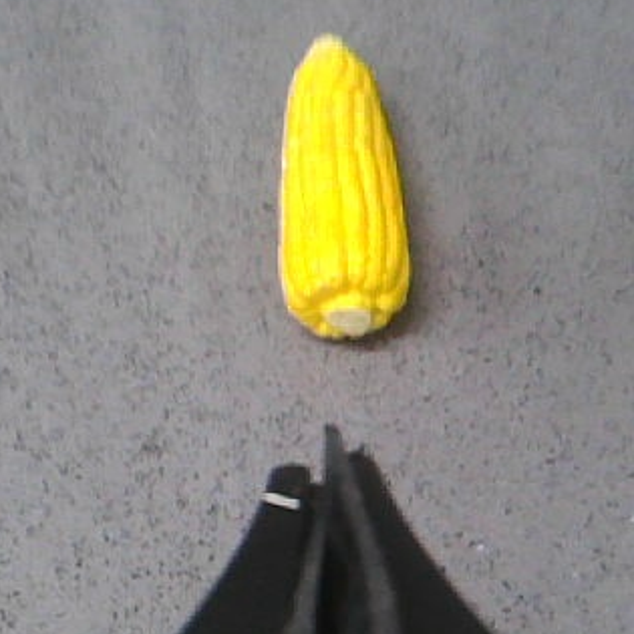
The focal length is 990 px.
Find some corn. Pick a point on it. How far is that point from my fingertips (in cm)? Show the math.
Where the fingertips would meet: at (335, 538), depth ≈ 11.7 cm
Corn: at (345, 250), depth ≈ 37.4 cm
Ahead = object depth − fingertip depth = 37.4 − 11.7 = 25.7 cm
Right of the fingertips ≈ 1.0 cm
Down from the fingertips ≈ -3.8 cm
Straight-line distance = √(ahead² + right² + down²) = √(25.7² + 1.0² + (-3.8)²) = 26.0 cm
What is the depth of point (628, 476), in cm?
35.3
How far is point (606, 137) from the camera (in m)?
0.479
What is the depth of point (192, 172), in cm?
47.3
